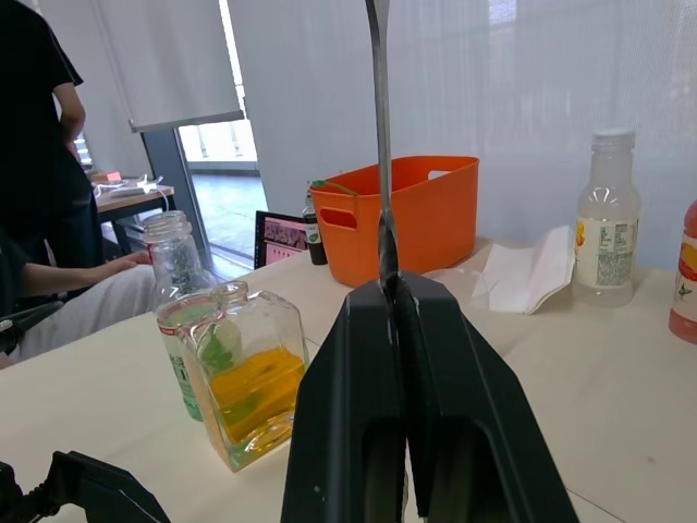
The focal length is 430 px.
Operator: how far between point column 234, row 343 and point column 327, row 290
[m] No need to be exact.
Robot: roughly 0.32 m
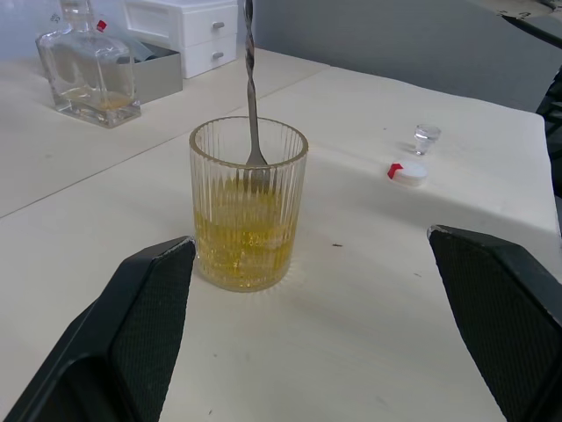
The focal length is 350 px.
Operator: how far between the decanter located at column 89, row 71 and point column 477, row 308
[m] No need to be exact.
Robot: roughly 0.43 m
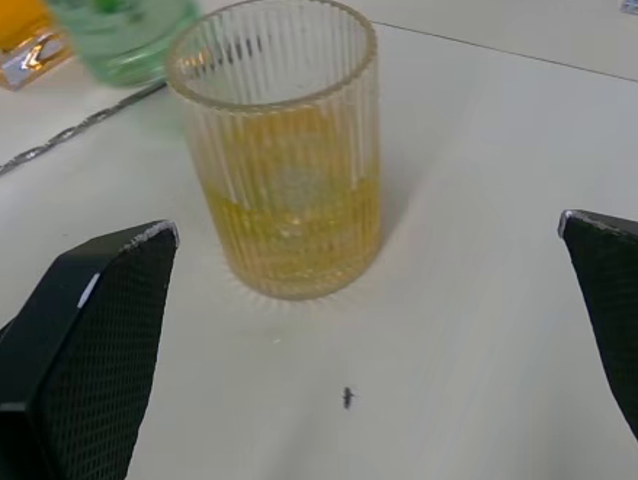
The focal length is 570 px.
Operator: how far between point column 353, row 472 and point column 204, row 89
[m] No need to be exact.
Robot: roughly 0.14 m
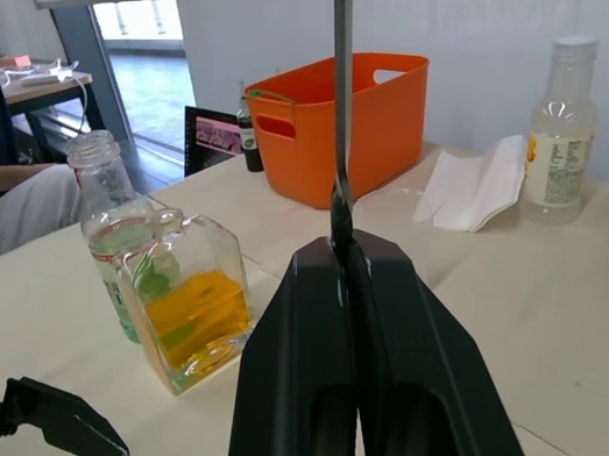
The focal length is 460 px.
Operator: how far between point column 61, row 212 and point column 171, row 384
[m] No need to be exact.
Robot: roughly 0.89 m
